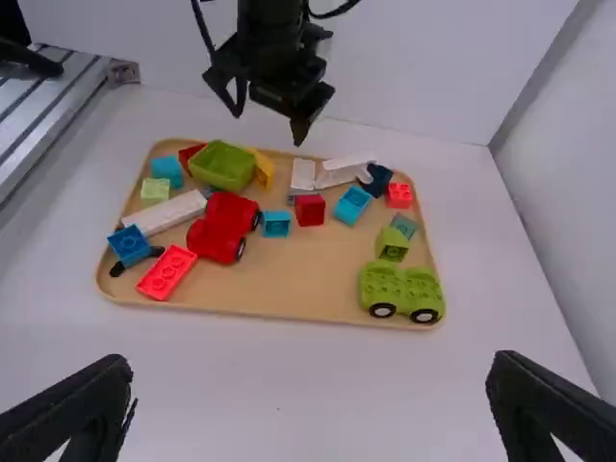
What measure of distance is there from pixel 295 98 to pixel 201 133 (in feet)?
0.879

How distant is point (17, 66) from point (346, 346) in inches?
23.61

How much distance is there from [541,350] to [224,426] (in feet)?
1.179

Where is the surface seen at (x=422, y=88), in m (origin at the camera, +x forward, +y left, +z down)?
(0.623, -0.187, -0.245)

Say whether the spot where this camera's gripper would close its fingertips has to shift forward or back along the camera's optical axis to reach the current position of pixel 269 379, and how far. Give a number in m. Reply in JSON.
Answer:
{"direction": "forward", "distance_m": 0.260}

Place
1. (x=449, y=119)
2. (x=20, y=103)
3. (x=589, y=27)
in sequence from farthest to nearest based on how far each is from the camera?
(x=449, y=119) → (x=589, y=27) → (x=20, y=103)

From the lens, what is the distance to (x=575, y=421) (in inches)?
2.57

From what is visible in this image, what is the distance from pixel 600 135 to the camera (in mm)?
489

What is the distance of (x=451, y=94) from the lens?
2.063 ft

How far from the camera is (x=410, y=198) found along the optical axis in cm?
53.2

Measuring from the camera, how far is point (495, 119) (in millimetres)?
663

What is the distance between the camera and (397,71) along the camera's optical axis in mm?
603

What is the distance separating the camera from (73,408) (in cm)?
7.3

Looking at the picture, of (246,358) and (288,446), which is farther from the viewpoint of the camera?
(246,358)

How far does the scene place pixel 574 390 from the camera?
0.228 ft

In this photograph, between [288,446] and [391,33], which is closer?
[288,446]

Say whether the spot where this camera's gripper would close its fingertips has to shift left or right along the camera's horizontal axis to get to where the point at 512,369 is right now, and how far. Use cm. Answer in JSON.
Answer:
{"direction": "right", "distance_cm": 4.5}

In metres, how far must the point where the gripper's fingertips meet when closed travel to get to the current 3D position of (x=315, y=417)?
0.278

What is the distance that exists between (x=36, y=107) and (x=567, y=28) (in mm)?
765

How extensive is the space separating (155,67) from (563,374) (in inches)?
28.01

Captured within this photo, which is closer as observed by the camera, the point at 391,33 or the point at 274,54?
the point at 274,54

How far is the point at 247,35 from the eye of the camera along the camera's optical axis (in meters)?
0.330

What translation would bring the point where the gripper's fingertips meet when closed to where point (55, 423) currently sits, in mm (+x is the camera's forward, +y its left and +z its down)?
(-27, 47, 0)

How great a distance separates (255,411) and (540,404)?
303 millimetres

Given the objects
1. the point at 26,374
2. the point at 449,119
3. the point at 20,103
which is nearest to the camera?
the point at 26,374

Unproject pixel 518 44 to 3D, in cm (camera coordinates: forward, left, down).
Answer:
(56.6, -31.6, -28.9)

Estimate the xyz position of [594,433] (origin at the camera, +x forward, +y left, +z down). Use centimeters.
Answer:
(6.1, -4.7, 3.2)
